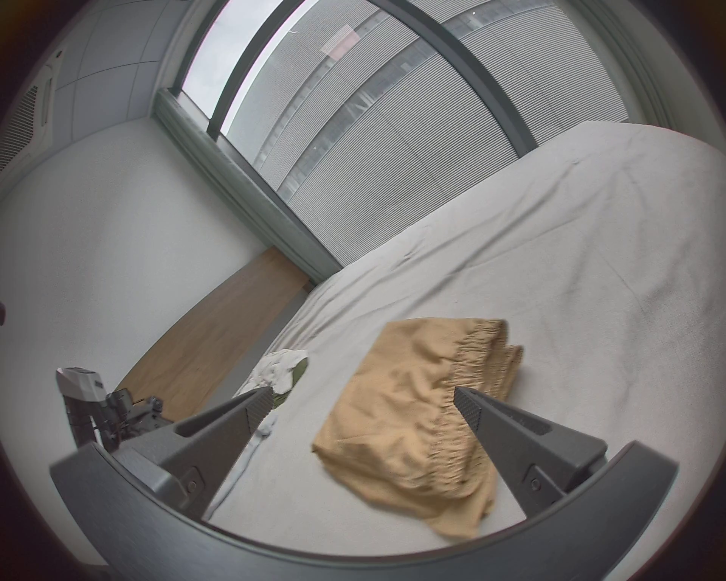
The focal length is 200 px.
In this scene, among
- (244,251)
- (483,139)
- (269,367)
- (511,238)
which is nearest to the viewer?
(511,238)

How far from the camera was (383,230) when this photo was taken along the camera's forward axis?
119.7 cm

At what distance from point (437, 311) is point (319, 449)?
28.3 cm

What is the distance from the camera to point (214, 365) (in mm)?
837

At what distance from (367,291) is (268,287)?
0.886m

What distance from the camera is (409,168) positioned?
0.944 meters

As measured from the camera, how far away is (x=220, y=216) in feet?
4.067

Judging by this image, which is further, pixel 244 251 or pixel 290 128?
pixel 244 251

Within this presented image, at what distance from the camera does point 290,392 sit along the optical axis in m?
0.488

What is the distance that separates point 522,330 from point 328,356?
433 millimetres

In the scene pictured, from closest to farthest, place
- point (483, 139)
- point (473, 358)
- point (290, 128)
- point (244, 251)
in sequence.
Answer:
point (473, 358)
point (483, 139)
point (290, 128)
point (244, 251)

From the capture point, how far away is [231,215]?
1315mm

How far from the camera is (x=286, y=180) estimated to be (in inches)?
48.04

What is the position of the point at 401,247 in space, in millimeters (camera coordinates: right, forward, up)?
(161, 789, 180)

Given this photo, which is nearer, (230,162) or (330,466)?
(330,466)

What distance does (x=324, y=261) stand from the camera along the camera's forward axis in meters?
1.388

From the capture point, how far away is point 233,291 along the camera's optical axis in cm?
107.2

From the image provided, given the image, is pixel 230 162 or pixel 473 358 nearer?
pixel 473 358

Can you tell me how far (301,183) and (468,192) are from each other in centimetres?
103.4

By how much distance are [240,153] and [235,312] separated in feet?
4.017

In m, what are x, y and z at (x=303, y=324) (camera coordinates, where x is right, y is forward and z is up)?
(-0.279, 0.889, -0.156)

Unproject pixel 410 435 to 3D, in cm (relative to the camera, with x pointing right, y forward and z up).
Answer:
(4.1, 14.2, -12.3)

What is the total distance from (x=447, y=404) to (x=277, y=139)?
5.136ft
